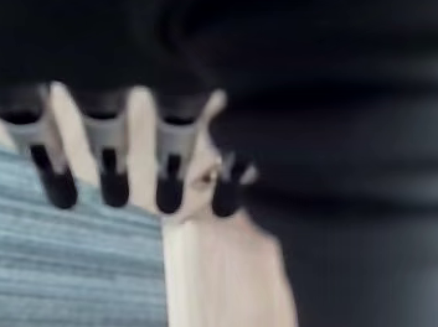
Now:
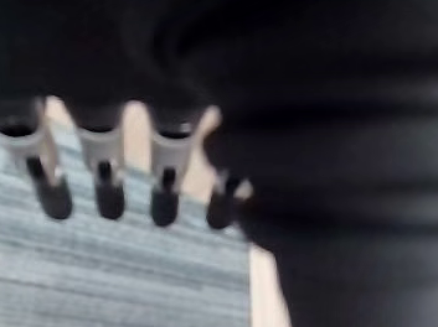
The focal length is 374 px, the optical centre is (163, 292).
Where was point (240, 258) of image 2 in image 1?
[154, 245]
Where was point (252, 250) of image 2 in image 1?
[166, 237]
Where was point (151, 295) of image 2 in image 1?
[60, 288]
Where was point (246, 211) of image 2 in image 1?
on the gripper
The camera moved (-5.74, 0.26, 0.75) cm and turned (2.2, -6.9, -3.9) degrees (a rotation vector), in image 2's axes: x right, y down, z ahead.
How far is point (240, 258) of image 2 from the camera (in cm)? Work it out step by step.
Match in image 1: (154, 245)
Lens distortion: small
Without the rotation = (154, 245) rotated by (-2.2, 6.9, 3.9) degrees = (202, 260)
Disparity in x = 202 - 240 = -38 px
Pixels from centre = 202 - 163 = 39 px
Depth = (focal length × move right - pixels from centre × move ahead) / disparity = (374 × (-5.74) - 39 × 0.75) / (-38) = (-2146.76 - 29.25) / (-38) = -2176.01 / (-38) = 57.3 cm
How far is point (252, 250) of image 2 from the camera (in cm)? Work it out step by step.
Match in image 1: (166, 237)
Lens distortion: small
Without the rotation = (166, 237) rotated by (-2.2, 6.9, 3.9) degrees = (214, 253)
Disparity in x = 214 - 252 = -38 px
Pixels from centre = 214 - 163 = 51 px
Depth = (focal length × move right - pixels from centre × move ahead) / disparity = (374 × (-5.74) - 51 × 0.75) / (-38) = (-2146.76 - 38.25) / (-38) = -2185.01 / (-38) = 57.5 cm
